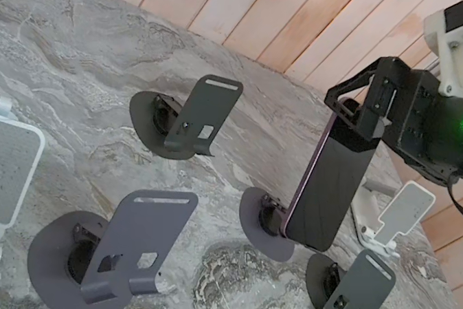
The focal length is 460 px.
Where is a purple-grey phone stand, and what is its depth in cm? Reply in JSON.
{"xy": [95, 259], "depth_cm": 29.5}
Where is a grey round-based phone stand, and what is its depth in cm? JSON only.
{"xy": [260, 239], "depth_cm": 50.4}
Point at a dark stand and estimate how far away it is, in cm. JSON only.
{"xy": [177, 130], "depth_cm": 45.3}
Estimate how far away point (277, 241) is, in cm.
52.1
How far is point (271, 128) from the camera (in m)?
0.646
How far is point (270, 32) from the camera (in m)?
0.715
